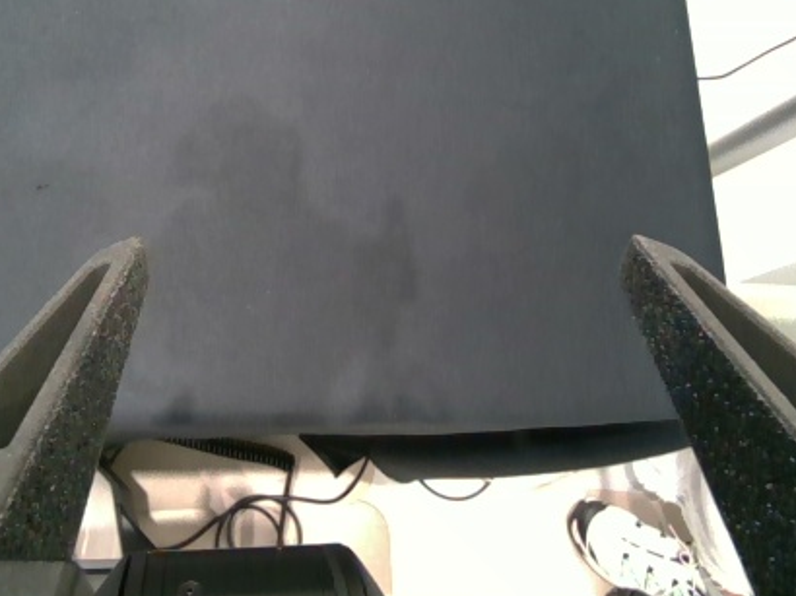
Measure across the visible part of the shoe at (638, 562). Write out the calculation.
True size ≈ 11.2 cm
Endpoints: (625, 587), (657, 529)
Size in pixels = √((657 − 625)² + (587 − 529)²) = 66 px
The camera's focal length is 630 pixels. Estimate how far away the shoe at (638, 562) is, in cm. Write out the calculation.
Distance from the camera = focal length × true size ÷ size in pixels = 630 × 11.2 ÷ 66 = 106.9 cm
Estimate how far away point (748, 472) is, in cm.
8.6
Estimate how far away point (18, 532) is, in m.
0.07
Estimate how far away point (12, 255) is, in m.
0.28
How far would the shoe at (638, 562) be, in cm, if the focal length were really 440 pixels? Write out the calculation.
Distance from the camera = focal length × true size ÷ size in pixels = 440 × 11.2 ÷ 66 = 74.7 cm
